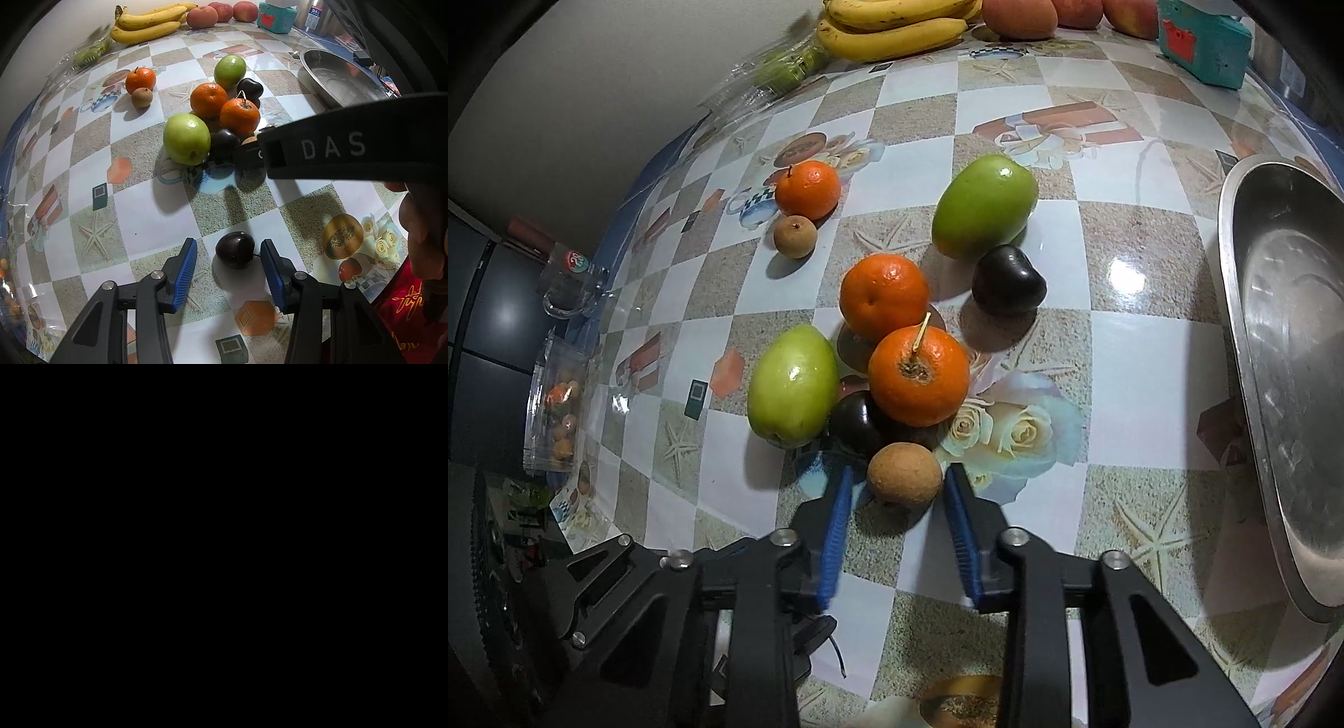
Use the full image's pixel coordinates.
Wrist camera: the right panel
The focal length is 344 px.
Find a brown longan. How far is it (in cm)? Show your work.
Pixel: (904, 473)
Endpoints: (896, 504), (913, 443)
Size in the image = √((913 − 896)² + (504 − 443)²) = 63 px
Physical size ≈ 2.3 cm
Distance = focal length × physical size / size in the image = 344 × 2.3 / 63 = 12.6 cm
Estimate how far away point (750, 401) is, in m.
0.130
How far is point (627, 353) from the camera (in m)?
0.262
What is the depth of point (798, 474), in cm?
15.4
